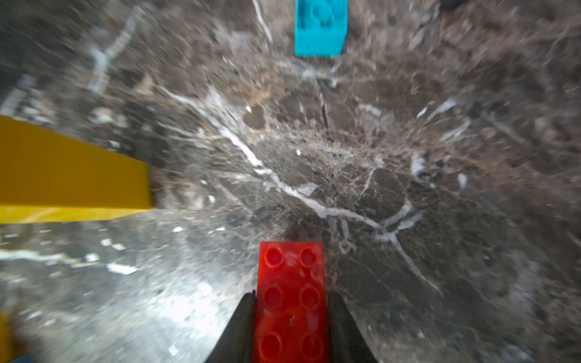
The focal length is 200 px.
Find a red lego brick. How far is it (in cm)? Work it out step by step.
Position in the image: (291, 334)
Edges: (257, 302), (326, 302)
Apparent size = 326 - 257 = 69 px
Real size ≈ 2.9 cm
Distance = focal length * real size / apparent size = 200 * 2.9 / 69 = 8.4 cm
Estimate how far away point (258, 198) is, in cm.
13.9
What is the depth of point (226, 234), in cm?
13.7
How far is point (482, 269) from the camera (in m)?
0.130
